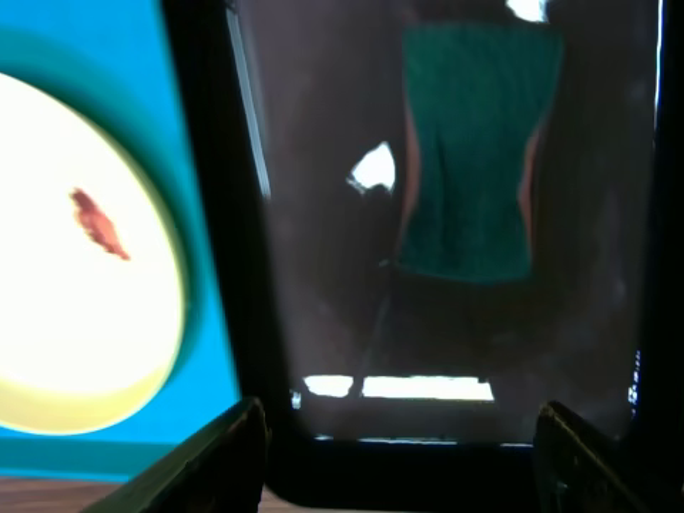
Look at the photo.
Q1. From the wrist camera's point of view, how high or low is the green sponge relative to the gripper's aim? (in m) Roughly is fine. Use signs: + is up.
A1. +0.06

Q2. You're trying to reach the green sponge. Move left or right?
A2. right

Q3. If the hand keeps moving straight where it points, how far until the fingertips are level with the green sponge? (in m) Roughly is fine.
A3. 0.10

